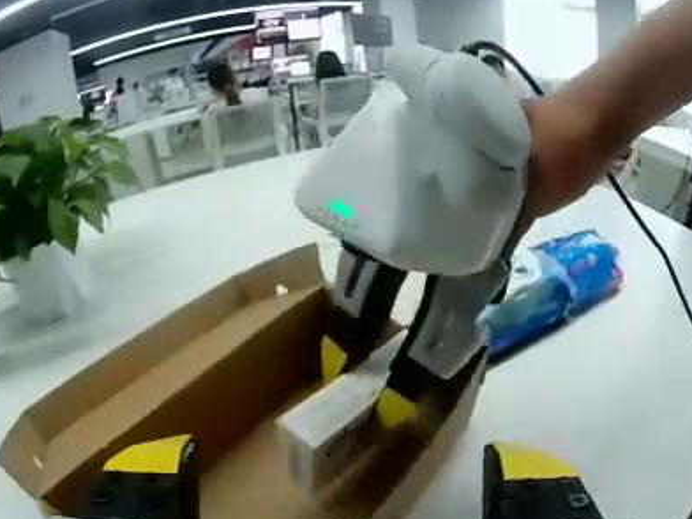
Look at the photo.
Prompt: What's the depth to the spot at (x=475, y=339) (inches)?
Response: Looks like 6.5 inches.

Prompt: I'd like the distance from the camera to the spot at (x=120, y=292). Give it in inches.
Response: I'd say 19.8 inches.

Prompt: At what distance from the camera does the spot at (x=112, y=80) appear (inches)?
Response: Approximately 194.8 inches.

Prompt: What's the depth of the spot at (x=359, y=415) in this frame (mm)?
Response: It's about 186 millimetres away.

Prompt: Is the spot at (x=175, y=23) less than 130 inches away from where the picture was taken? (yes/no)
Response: No.

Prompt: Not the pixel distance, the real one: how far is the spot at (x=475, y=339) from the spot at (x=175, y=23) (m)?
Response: That's roughly 6.854 metres.

